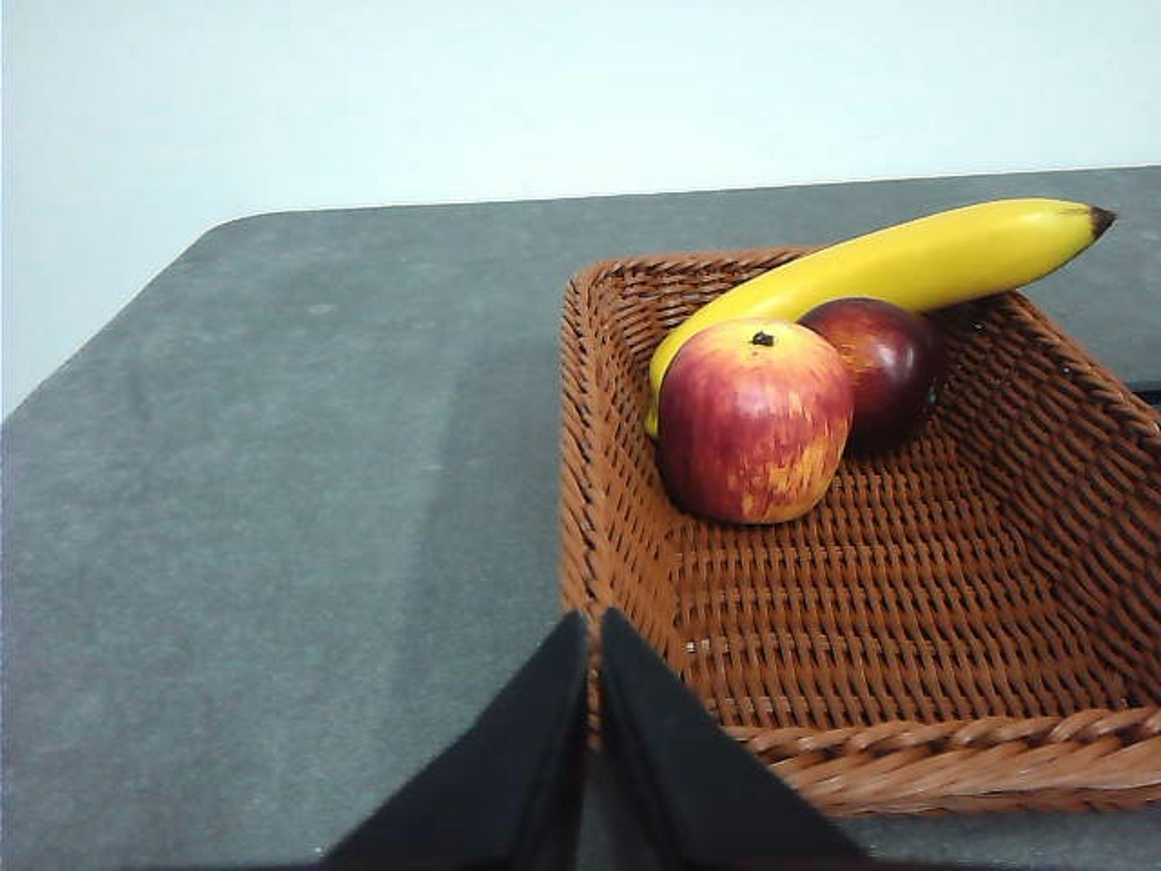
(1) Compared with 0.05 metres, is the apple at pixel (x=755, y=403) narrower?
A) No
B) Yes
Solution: A
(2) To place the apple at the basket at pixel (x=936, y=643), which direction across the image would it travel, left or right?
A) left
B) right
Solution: B
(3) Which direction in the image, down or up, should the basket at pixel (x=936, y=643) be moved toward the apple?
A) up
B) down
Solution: A
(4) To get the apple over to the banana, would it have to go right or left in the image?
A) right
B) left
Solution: A
